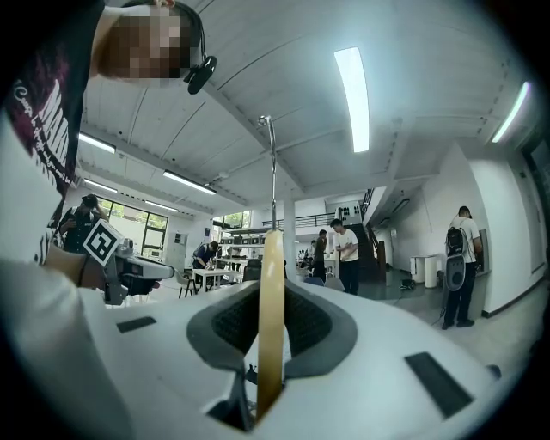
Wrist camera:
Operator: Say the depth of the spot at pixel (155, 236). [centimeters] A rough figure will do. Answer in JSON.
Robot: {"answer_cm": 441}
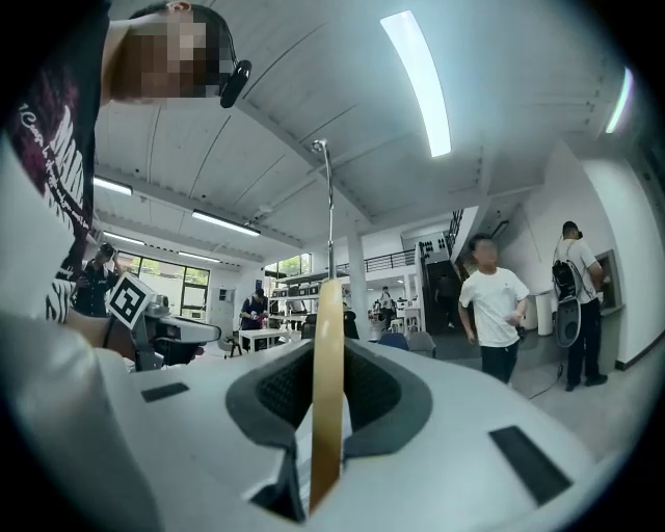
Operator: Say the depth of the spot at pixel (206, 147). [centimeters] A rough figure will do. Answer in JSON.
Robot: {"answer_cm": 122}
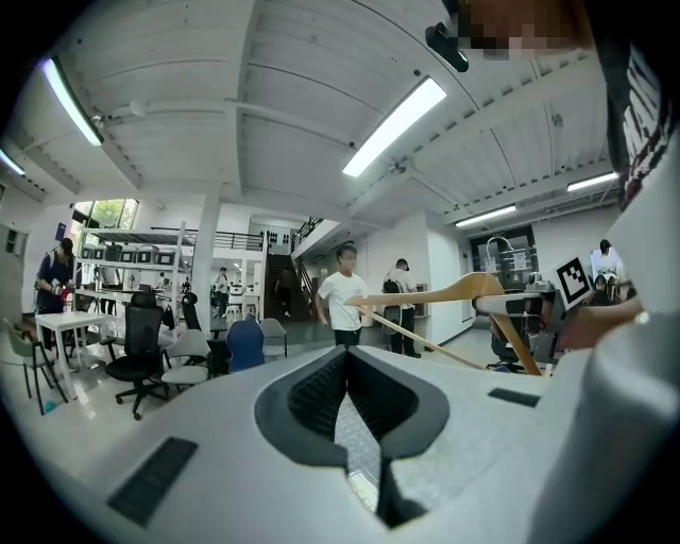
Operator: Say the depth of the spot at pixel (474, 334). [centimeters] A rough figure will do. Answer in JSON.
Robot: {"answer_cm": 314}
